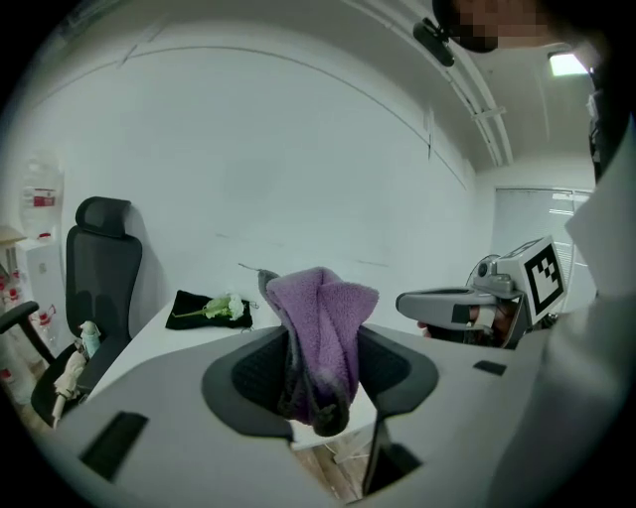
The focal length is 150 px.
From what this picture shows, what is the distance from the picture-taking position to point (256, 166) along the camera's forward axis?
0.58 metres

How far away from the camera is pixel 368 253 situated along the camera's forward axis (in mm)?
867

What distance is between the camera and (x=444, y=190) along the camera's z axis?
3.564ft

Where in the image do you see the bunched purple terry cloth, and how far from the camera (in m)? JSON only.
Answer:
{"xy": [323, 313], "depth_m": 0.102}

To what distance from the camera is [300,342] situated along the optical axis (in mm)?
93

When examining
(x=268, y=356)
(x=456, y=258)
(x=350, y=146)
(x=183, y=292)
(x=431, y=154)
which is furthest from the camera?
(x=456, y=258)

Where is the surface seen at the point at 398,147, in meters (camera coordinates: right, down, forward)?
(0.553, -0.739, 0.831)

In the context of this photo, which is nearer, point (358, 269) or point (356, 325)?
point (356, 325)

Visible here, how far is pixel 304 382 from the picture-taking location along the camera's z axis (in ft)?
0.28

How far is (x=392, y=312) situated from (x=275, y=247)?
3.189ft

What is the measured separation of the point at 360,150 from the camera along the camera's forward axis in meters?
0.74

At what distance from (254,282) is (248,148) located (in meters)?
0.62

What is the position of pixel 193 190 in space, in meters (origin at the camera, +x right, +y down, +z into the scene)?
(-0.541, -0.278, 0.505)

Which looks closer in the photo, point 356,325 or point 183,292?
point 356,325

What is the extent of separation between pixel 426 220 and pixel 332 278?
1281 mm

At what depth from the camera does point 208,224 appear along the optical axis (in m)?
0.56

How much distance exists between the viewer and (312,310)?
103 millimetres

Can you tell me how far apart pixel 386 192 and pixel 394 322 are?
0.99 meters
